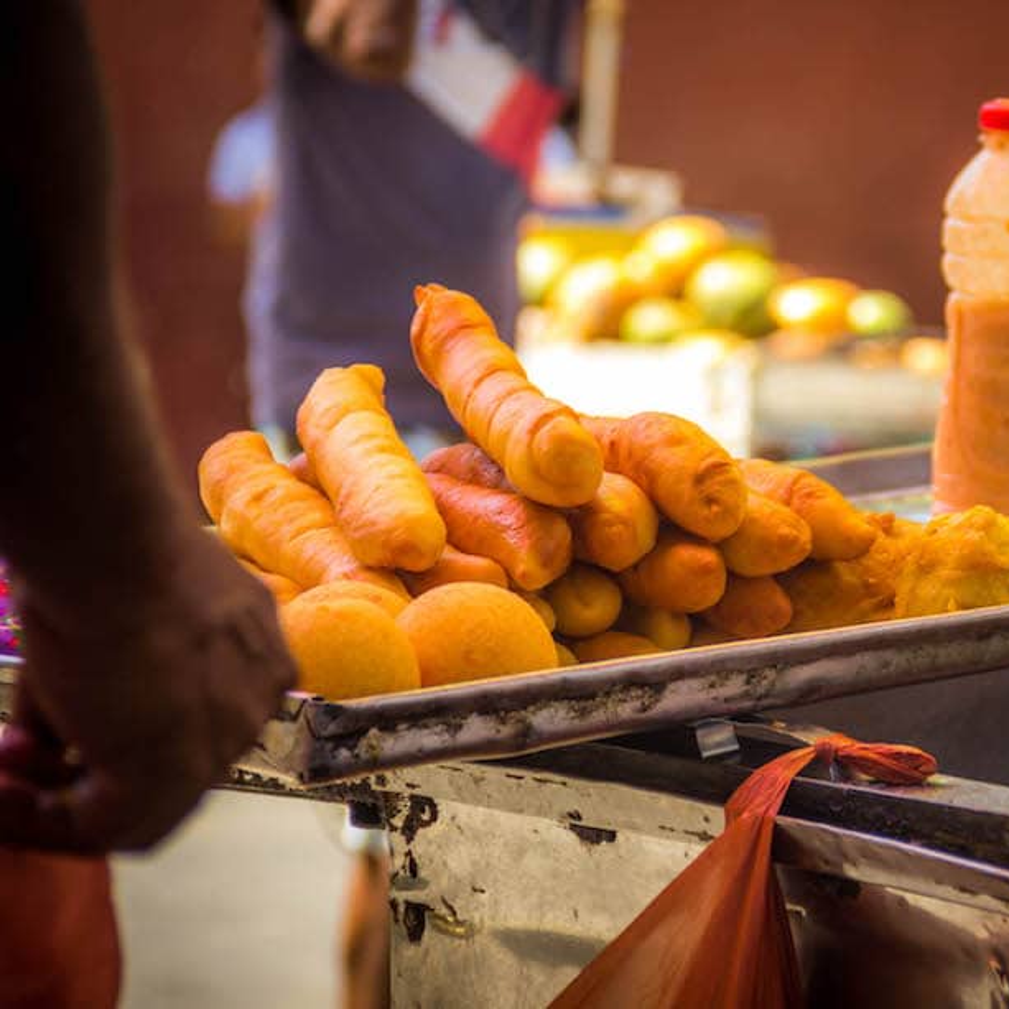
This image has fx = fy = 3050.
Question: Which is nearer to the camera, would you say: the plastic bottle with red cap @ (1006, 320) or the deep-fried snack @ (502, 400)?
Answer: deep-fried snack

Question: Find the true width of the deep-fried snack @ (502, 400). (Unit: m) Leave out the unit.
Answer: 0.04

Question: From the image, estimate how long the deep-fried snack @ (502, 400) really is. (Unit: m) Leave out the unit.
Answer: 0.12

